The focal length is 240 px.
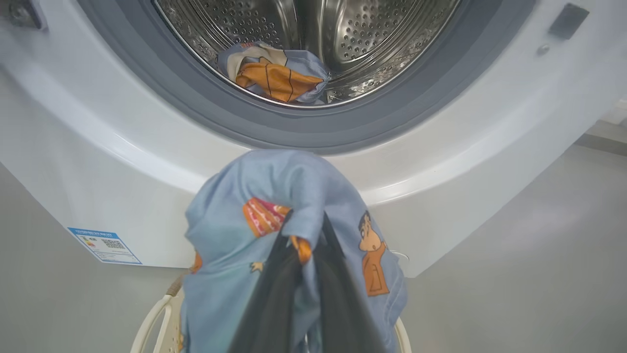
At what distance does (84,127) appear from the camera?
181 mm

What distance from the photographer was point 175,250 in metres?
0.313

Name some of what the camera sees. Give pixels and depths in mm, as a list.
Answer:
- perforated steel drum [372,35]: 448 mm

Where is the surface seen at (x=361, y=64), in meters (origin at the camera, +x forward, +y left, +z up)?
(0.470, -0.097, 0.202)

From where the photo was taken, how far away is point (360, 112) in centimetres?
22.1

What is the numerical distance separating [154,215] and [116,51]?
0.545ft

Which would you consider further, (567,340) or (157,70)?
(567,340)

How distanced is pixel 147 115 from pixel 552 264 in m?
0.815

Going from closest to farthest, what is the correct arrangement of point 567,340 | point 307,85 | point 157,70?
point 157,70 → point 307,85 → point 567,340

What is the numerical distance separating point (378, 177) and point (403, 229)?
9.6 cm

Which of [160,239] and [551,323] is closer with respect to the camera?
[160,239]

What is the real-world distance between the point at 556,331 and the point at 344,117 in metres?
0.589

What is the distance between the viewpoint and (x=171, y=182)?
0.728 feet

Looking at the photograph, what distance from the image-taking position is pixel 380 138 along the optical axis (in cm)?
22.2

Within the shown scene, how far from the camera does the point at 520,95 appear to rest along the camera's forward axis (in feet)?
0.632

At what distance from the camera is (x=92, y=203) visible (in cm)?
23.6

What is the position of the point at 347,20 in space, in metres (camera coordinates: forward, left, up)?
(0.426, -0.062, 0.262)

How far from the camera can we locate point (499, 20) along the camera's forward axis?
0.155m
